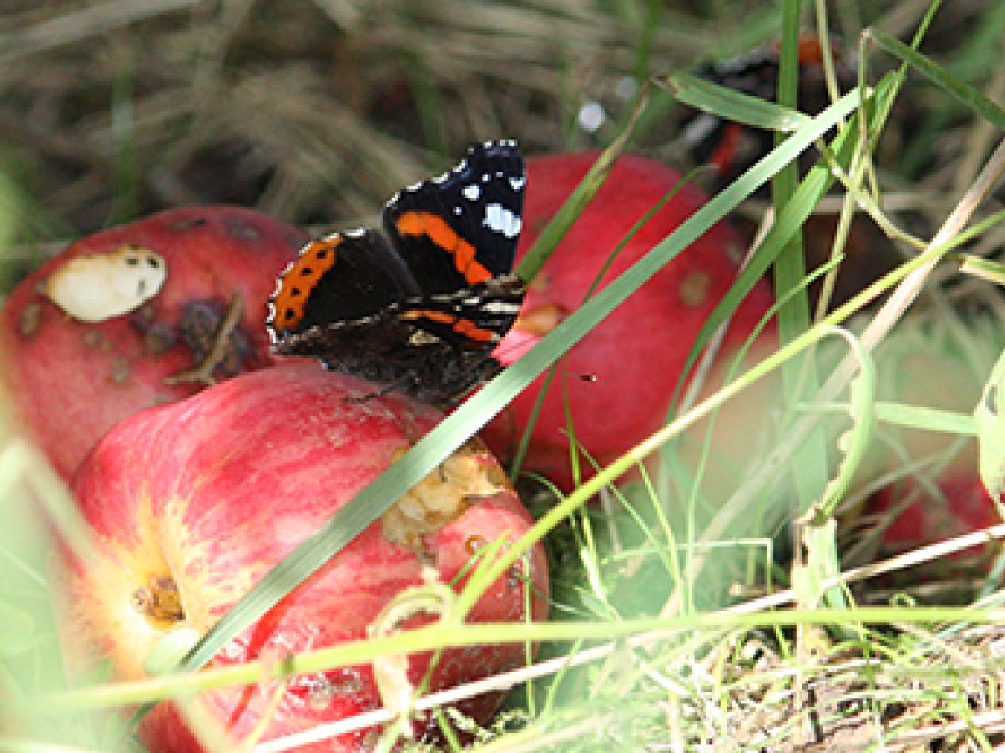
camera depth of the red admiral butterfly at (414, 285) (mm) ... 289
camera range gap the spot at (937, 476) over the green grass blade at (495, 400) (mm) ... 76
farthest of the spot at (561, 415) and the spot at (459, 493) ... spot at (561, 415)
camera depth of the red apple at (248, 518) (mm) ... 261
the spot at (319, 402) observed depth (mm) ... 275
